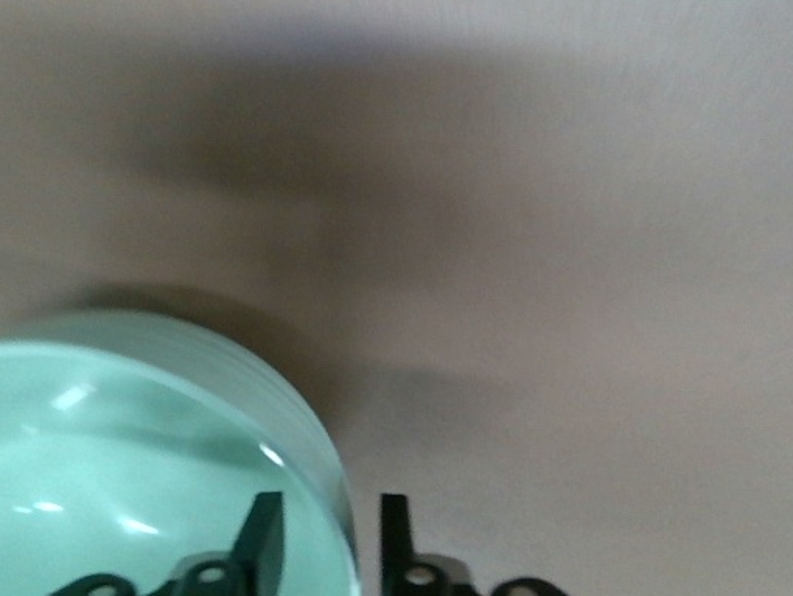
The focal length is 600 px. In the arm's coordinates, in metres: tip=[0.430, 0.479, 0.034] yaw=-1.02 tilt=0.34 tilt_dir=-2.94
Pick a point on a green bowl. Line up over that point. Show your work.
Green bowl: pixel (64, 448)
Spot straight below the gripper: (334, 529)
Offset right in the image ~ -0.088 m
Offset up in the image ~ 0.005 m
Image right, in the arm's axes = (cos(yaw), sin(yaw)) = (cos(-1.02), sin(-1.02)) = (0.523, -0.852)
Image up, in the arm's axes = (-sin(yaw), cos(yaw)) = (0.852, 0.523)
Move = offset right * image right + offset up * image up = -0.088 * (0.523, -0.852) + 0.005 * (0.852, 0.523) = (-0.042, 0.078) m
Goal = tip + move = (0.430, 0.479) + (-0.042, 0.078) = (0.388, 0.557) m
Distance to move = sqrt((-0.042)**2 + 0.078**2) = 0.089 m
Lined up to begin with (within 0.02 m)? 0.089 >= 0.02, so no
